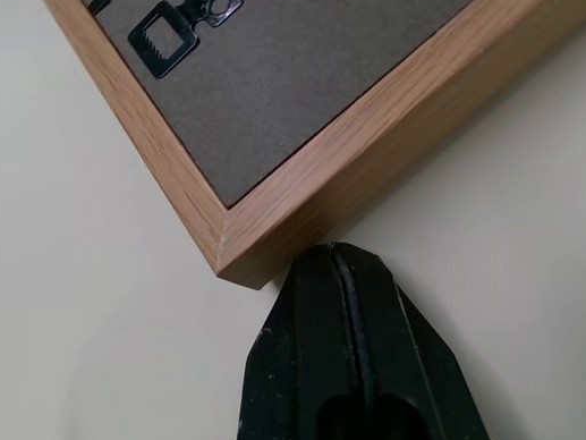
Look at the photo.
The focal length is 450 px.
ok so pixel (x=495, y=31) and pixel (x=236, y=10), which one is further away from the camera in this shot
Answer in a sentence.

Comparing pixel (x=236, y=10) and pixel (x=495, y=31), the more distant object is pixel (x=236, y=10).

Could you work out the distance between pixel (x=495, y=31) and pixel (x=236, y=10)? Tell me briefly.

The straight-line distance between pixel (x=495, y=31) and pixel (x=236, y=10) is 56mm.

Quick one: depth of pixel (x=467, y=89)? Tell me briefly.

The z-distance from the camera to pixel (x=467, y=89) is 84mm.

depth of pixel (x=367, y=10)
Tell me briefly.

Looking through the camera, pixel (x=367, y=10) is about 90mm away.

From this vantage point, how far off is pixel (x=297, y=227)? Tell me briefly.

The picture puts pixel (x=297, y=227) at a depth of 86mm.

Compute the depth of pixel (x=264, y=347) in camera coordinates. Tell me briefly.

Pixel (x=264, y=347) lies at roughly 68mm from the camera.

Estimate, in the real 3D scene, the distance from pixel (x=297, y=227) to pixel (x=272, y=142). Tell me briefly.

Going straight from pixel (x=297, y=227) to pixel (x=272, y=142) covers 17mm.

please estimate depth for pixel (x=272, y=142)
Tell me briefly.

Looking through the camera, pixel (x=272, y=142) is about 88mm away.

